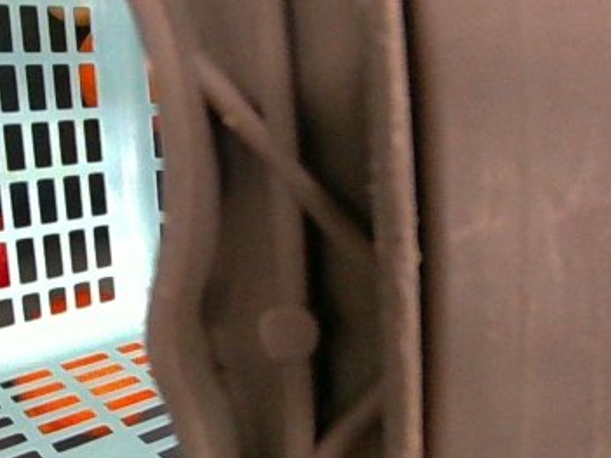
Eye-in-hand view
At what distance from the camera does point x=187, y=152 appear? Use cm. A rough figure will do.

7 cm from the camera.

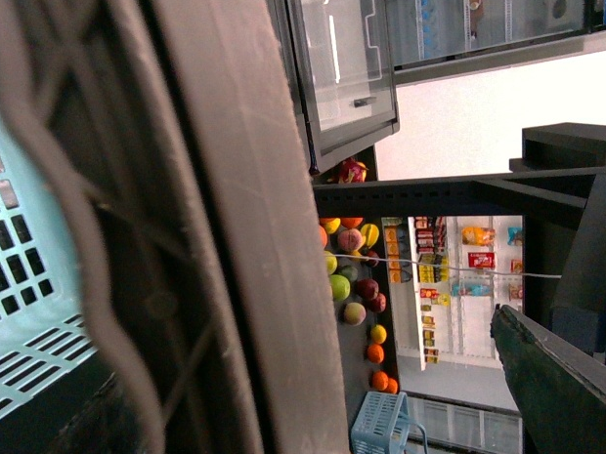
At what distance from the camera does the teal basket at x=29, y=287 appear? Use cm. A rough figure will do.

30 cm from the camera.

